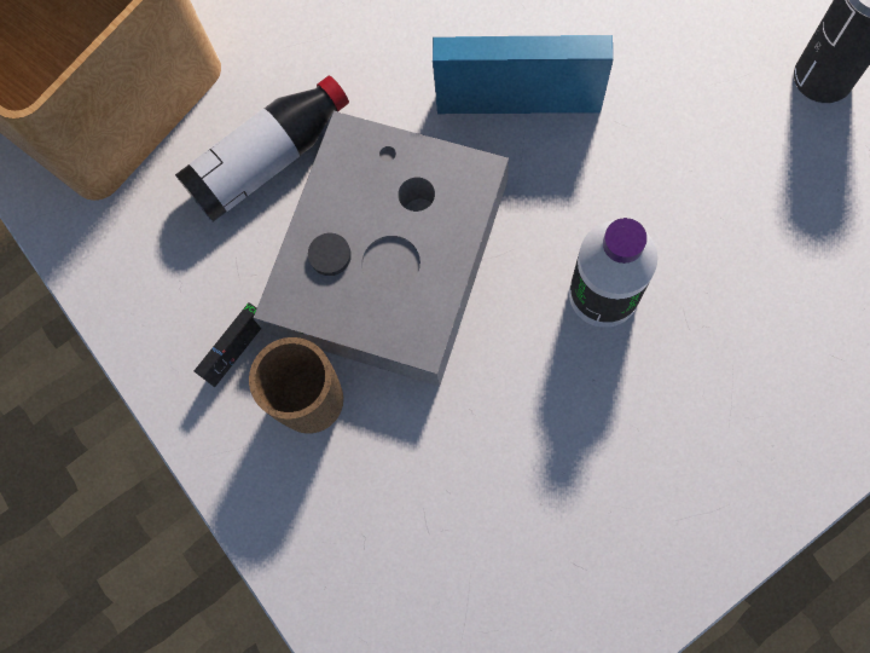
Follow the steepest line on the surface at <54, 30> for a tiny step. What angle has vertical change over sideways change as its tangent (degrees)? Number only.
0
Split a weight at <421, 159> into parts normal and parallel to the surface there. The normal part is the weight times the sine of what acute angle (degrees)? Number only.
90
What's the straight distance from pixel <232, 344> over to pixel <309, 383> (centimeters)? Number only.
7.1
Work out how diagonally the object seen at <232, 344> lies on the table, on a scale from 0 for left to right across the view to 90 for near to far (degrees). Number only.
54
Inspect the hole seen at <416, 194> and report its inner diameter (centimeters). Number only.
3.1
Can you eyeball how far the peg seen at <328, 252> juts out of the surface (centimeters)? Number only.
0.8
